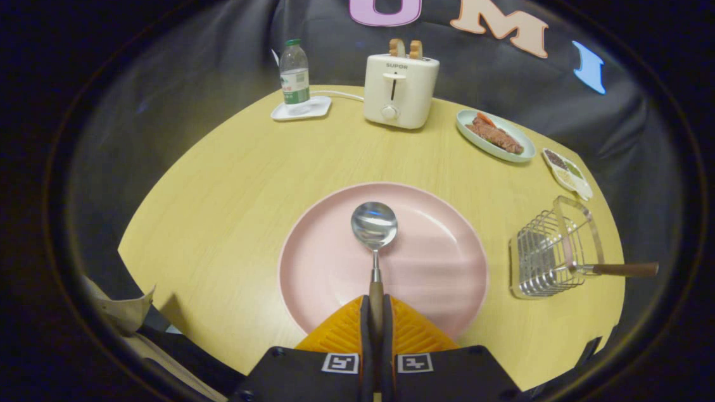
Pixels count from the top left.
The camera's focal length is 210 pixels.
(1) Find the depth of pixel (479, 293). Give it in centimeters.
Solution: It's about 16.4 cm away.
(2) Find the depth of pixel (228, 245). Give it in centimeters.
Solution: It's about 24.1 cm away.
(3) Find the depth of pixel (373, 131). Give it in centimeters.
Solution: It's about 39.6 cm away.
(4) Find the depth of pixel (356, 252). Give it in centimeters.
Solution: It's about 22.3 cm away.
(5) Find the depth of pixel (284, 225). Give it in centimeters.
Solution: It's about 25.9 cm away.
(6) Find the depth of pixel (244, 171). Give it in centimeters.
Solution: It's about 33.4 cm away.
